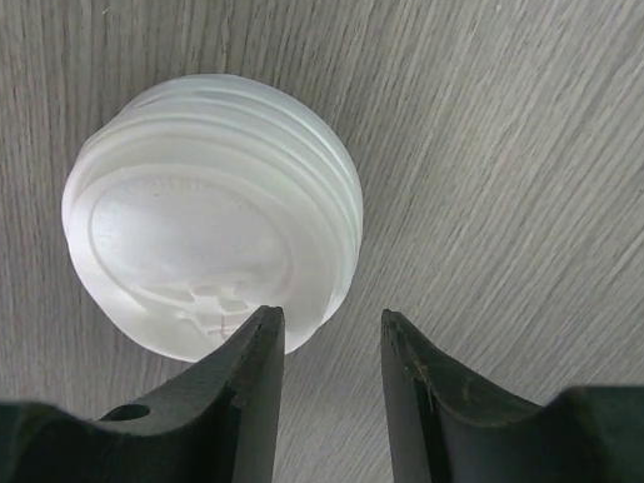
> Estimate the camera's range to the spot at (545,327). In metres, please. Round it.
0.19 m
> Find the real distance, not the image one, between the spot at (388,28) and the spot at (328,373). In metres, please. Round it.
0.14 m
> Which has more distance from the camera: the spot at (388,28) or the spot at (153,317)?
The spot at (153,317)
> Tell me the distance between the camera and the spot at (205,333). In metres, please. Round it.
0.16 m
> For this image, determine the depth of the spot at (328,373). In metres, please. Round it.
0.22 m
> Q: distance between the spot at (46,85) and the spot at (205,333)? In metres, please. Round it.
0.09 m
> Compute the depth of the spot at (517,94) in camera coordinates. In metres, please. Round it.
0.14 m
> Along the viewing direction, how far away is the spot at (46,85)? In metres, please. Round it.
0.15 m
